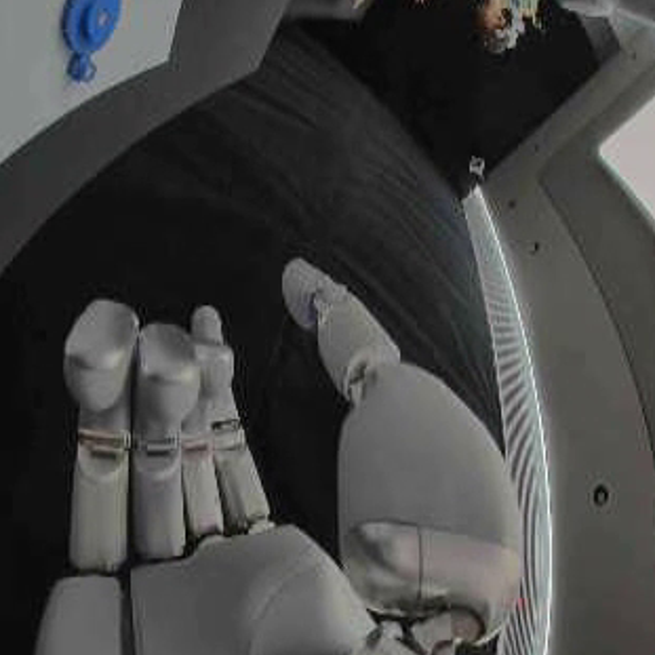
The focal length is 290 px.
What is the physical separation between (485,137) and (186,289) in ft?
9.68

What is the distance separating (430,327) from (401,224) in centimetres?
51.3

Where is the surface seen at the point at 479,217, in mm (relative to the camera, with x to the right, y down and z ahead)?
(1514, -877, 2591)

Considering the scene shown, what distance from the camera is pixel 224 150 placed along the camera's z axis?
3.007ft

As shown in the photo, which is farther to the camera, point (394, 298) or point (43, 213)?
point (394, 298)

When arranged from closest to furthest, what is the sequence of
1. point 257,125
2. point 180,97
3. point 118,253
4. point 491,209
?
point 180,97 → point 118,253 → point 257,125 → point 491,209

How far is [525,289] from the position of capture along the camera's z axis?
182.7cm

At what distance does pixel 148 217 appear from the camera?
0.64 m

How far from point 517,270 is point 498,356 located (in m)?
0.58

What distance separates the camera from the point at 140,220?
2.043ft

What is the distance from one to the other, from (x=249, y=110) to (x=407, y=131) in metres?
2.02

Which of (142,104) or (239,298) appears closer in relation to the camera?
(142,104)

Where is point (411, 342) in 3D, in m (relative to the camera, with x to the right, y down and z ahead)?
(0.349, 0.044, 1.157)

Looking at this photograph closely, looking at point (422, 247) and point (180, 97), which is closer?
point (180, 97)

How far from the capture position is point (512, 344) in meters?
1.77

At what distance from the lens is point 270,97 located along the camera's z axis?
126.9 centimetres

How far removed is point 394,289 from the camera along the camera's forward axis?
4.022 feet

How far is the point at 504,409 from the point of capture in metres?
1.62

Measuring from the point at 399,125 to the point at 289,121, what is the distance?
1.69 meters

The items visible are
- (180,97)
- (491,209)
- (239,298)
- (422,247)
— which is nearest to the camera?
(180,97)

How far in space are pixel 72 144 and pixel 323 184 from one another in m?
1.08

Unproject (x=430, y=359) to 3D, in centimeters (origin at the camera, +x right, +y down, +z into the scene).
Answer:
(45.4, 10.3, 121.2)

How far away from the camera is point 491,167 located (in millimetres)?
2563
